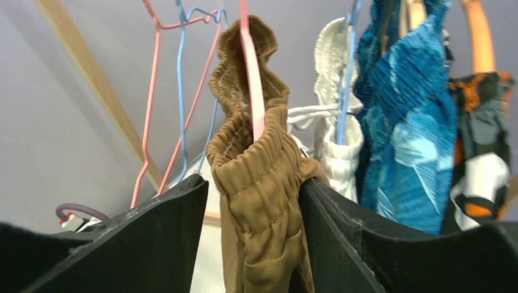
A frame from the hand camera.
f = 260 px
1. If the image were cropped to keep only x < width / 2, would the part of the camouflage shorts at 482,152 be cut out?
yes
2. Where should a robot be, left or right of the blue patterned shorts at 403,140, to push it away from the side edge of the picture it's nearest?
right
3. Would it be wrong to say the part of the camouflage shorts at 482,152 is in the left half of the picture?
yes
4. If the hand sits mid-frame, which side of it, left or right, has more room to spare because of the blue patterned shorts at 403,140?
left
